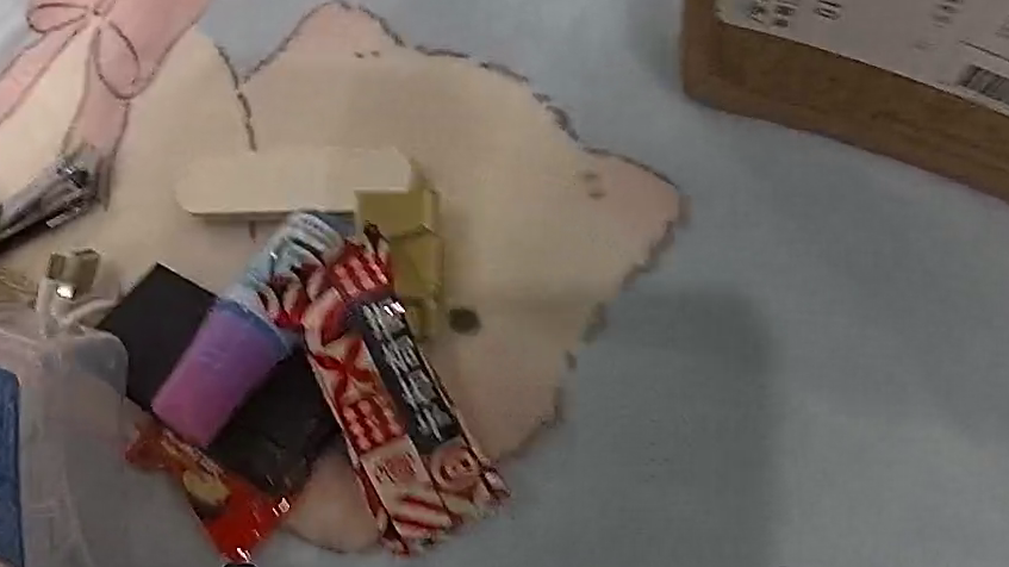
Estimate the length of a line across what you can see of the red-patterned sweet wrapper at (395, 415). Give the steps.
Actual size: about 6.3 cm
Edge pixels: (320, 263), (453, 532)
Size in pixels = sqrt((453 - 320)^2 + (532 - 263)^2) = 300 px
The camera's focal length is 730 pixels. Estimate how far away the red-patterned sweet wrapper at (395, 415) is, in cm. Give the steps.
Distance = focal length * actual size / size in pixels = 730 * 6.3 / 300 = 15.3 cm
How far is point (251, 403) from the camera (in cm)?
15.8
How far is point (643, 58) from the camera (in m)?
0.165
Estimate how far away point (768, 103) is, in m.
0.150
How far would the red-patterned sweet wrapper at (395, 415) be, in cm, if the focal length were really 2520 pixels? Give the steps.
Distance = focal length * actual size / size in pixels = 2520 * 6.3 / 300 = 52.9 cm
